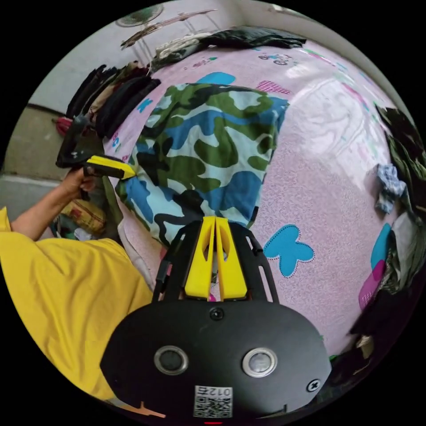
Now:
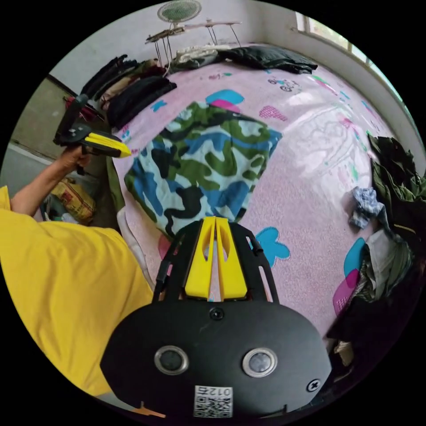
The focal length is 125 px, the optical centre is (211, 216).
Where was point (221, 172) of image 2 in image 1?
[219, 164]
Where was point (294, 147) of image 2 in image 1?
[305, 122]
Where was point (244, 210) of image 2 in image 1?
[257, 209]
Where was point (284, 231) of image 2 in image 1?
[305, 228]
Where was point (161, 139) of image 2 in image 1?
[144, 139]
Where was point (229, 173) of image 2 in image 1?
[228, 162]
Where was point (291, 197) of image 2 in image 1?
[310, 184]
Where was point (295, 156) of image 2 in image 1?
[307, 132]
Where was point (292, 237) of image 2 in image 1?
[316, 234]
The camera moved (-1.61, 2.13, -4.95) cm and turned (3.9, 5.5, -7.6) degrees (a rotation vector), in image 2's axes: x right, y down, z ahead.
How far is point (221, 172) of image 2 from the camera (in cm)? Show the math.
Same point in image 1: (219, 164)
Lens distortion: small
With the camera's turn undone = (219, 164) rotated by (-3.9, -5.5, 7.6) degrees = (213, 175)
Shift in x = 213 - 221 = -8 px, too small to triangulate
Depth by eye ≈ 23.6 cm
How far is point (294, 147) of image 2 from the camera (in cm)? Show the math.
Same point in image 1: (305, 122)
Lens distortion: too large to triangulate
Depth by eye ≈ 25.5 cm
